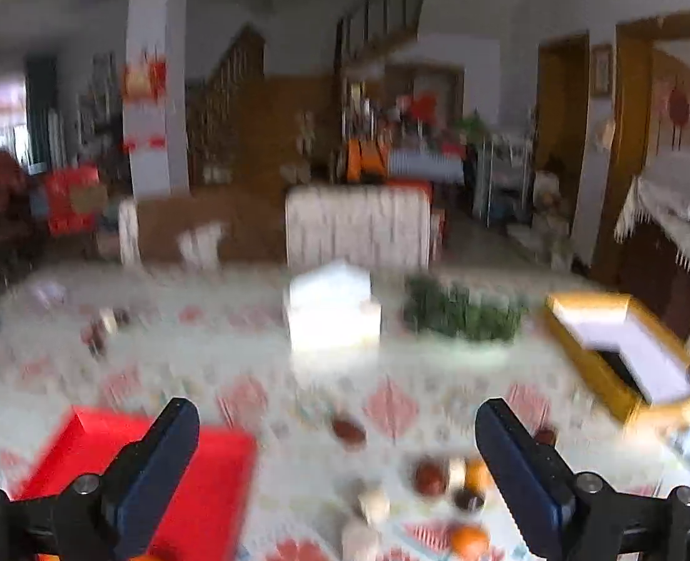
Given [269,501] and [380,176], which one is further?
[380,176]

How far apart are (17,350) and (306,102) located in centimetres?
392.1

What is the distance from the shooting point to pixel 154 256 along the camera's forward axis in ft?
3.27

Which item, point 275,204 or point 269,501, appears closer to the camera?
point 269,501

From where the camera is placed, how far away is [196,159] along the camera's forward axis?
10.775 feet

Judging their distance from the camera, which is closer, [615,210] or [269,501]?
[269,501]

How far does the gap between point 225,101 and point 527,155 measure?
128.88 inches

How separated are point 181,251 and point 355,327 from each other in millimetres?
663

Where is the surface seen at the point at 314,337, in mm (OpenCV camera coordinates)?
(-44, 82, 552)

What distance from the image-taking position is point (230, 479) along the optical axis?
33.4 cm

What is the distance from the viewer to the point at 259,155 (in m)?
3.64

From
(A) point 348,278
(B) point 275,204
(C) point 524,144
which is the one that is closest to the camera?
(A) point 348,278

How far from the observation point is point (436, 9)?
3656 mm

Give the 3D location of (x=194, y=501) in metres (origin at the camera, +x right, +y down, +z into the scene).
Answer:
(-0.143, 0.210, 0.304)

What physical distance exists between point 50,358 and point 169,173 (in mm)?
2264

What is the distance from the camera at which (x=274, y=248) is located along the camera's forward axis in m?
1.05

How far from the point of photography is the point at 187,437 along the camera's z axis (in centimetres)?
9.8

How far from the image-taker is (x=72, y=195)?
2228 mm

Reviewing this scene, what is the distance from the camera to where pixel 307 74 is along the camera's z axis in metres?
4.22

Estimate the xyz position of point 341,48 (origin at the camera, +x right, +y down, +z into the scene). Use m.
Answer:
(-0.025, -2.664, 3.849)

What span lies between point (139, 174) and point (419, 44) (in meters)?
3.70

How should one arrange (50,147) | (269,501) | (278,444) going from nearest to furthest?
1. (269,501)
2. (278,444)
3. (50,147)

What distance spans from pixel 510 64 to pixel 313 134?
2681 mm
